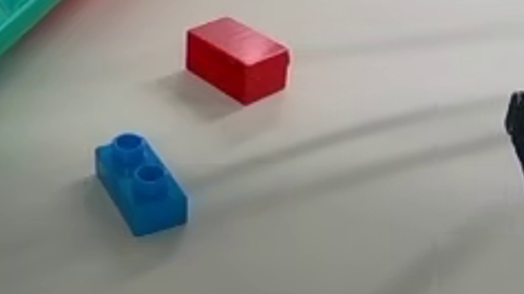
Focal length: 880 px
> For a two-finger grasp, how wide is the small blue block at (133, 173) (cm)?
1.7 centimeters
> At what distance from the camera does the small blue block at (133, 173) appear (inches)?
9.4 inches
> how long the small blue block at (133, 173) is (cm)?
3.0 centimeters
